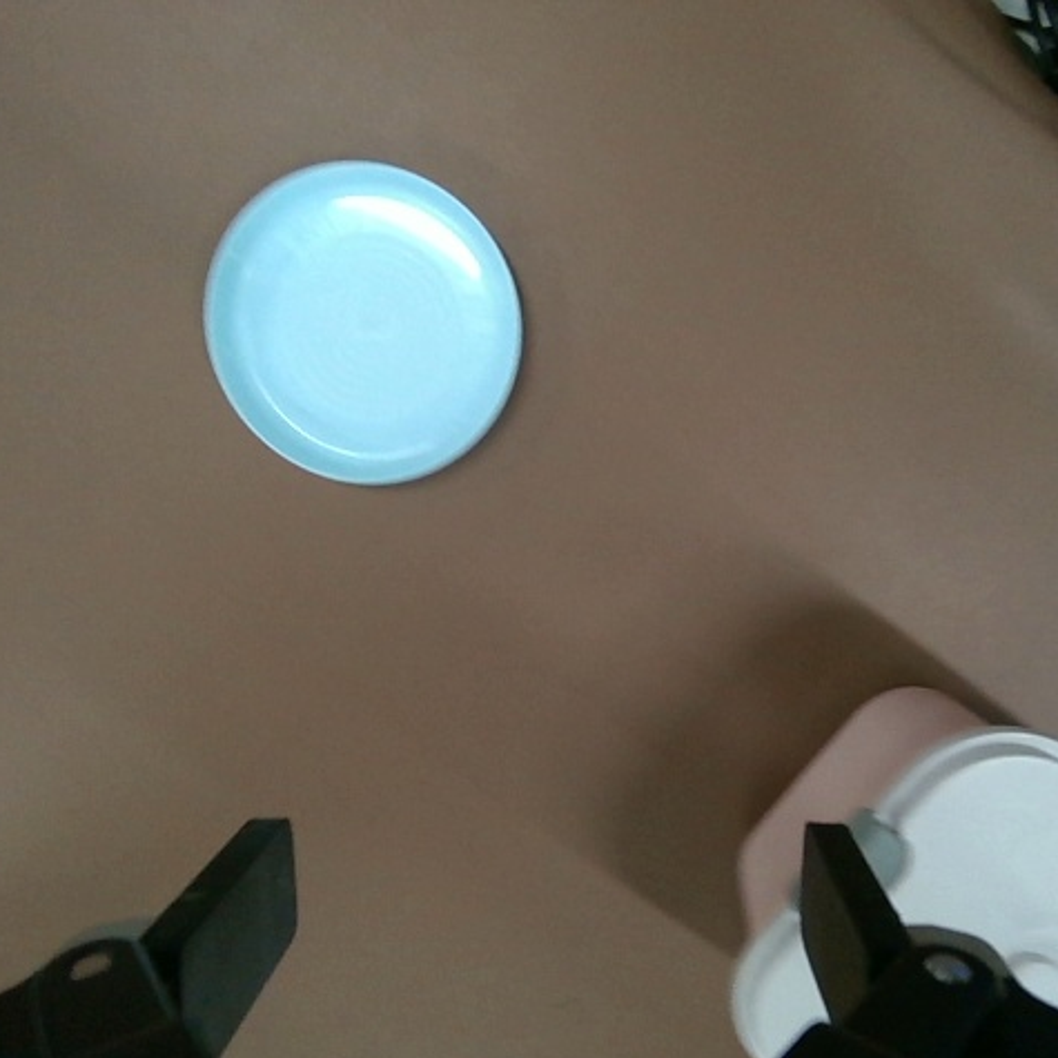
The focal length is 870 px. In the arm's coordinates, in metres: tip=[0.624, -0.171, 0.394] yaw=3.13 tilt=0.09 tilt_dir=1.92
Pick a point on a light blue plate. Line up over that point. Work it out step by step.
Light blue plate: at (359, 301)
Going straight down, the gripper lands at: (566, 533)
Gap right in the picture ~ -0.123 m
Gap up in the picture ~ 0.148 m
Picture right, in the arm's axes = (cos(yaw), sin(yaw)) = (cos(3.13), sin(3.13)) = (-1.000, 0.012)
Picture up, in the arm's axes = (-sin(yaw), cos(yaw)) = (-0.012, -1.000)
Move = gap right * picture right + gap up * picture up = -0.123 * (-1.000, 0.012) + 0.148 * (-0.012, -1.000) = (0.121, -0.149) m
Goal = tip + move = (0.624, -0.171) + (0.121, -0.149) = (0.745, -0.320) m
Length of the move = sqrt(0.121**2 + (-0.149)**2) = 0.192 m
Lined up to begin with (within 0.02 m)? 0.192 >= 0.02, so no
